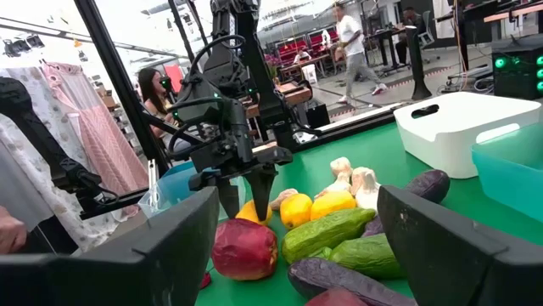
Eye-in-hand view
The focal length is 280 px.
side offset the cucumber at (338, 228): 6.7 centimetres to the right.
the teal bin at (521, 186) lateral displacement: 25.8 centimetres to the right.
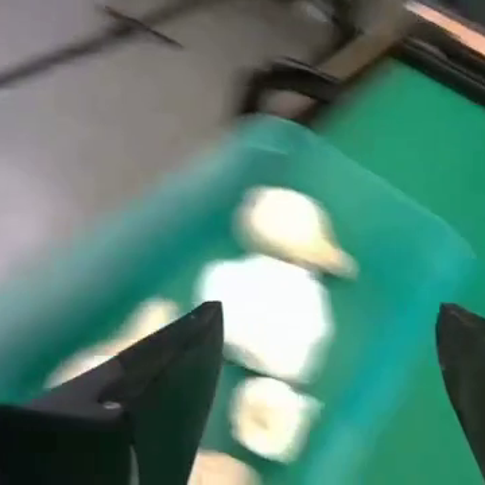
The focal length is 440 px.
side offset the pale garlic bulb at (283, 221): 1.5 centimetres to the left.
